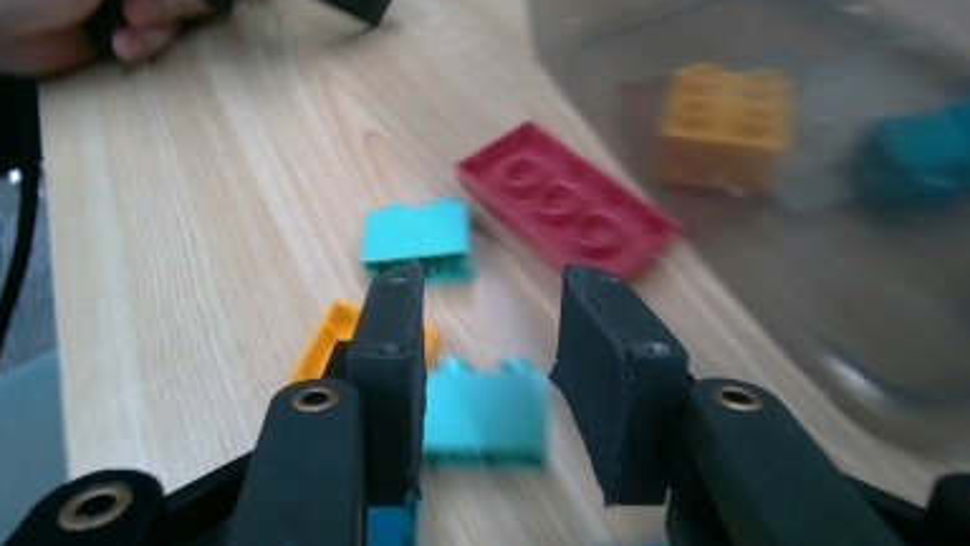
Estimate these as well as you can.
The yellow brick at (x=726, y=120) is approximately 3.4cm in width.
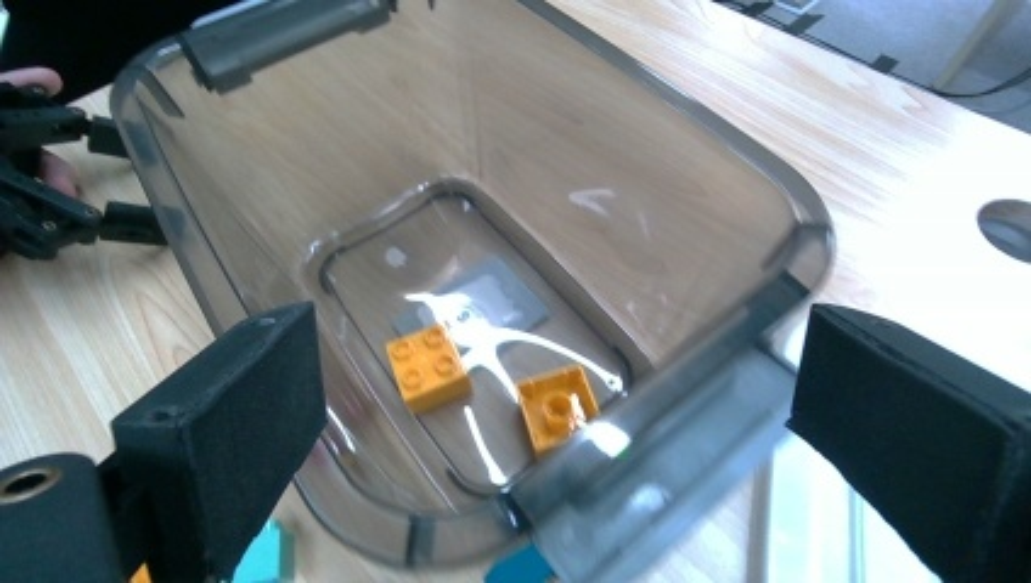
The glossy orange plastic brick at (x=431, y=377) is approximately 3.0cm in width.
